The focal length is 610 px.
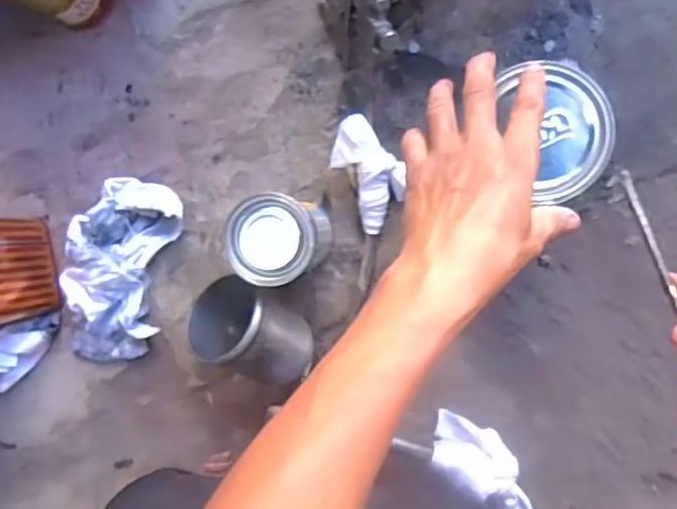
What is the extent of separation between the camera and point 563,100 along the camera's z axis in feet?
1.501

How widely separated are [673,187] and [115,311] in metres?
0.561

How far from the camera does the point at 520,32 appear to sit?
0.586 meters

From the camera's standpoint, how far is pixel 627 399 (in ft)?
1.964

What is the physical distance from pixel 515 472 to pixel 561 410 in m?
0.078

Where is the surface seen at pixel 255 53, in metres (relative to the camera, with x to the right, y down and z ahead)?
(-0.086, -0.207, 0.621)

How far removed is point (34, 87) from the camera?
66.6cm

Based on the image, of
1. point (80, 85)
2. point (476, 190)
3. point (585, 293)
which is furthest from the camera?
point (80, 85)

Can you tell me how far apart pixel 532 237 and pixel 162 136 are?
0.418 meters

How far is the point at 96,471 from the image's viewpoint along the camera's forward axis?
664 mm

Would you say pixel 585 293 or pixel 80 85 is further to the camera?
pixel 80 85

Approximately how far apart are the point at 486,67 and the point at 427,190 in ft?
0.340

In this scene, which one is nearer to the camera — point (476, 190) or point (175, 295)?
point (476, 190)

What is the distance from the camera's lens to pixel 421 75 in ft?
1.980

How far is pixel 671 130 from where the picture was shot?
57.3cm

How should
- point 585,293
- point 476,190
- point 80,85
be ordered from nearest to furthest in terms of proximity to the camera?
point 476,190 → point 585,293 → point 80,85

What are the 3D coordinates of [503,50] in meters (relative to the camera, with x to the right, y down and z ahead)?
(0.161, -0.199, 0.590)

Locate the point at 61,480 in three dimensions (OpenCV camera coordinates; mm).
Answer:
(-302, 245, 669)

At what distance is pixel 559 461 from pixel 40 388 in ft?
1.806

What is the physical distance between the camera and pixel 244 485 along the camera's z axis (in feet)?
1.036

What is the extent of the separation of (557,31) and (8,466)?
72.8cm

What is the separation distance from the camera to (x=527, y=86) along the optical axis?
16.09 inches

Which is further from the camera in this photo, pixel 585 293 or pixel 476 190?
pixel 585 293
